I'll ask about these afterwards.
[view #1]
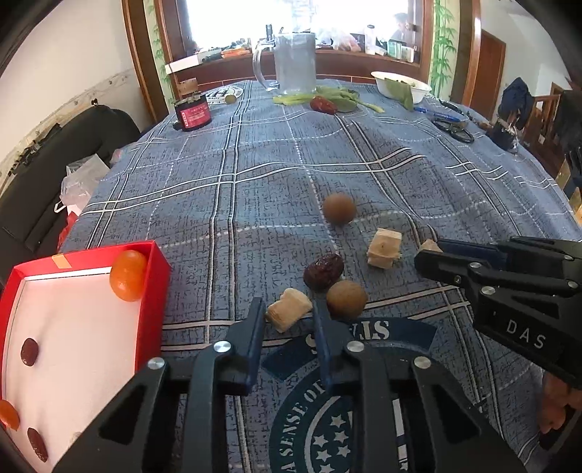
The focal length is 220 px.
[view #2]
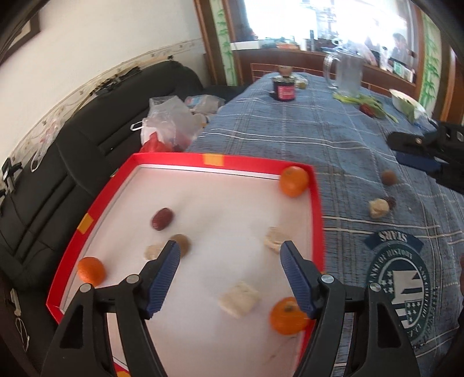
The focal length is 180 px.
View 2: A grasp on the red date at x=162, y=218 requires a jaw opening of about 1.9 cm.
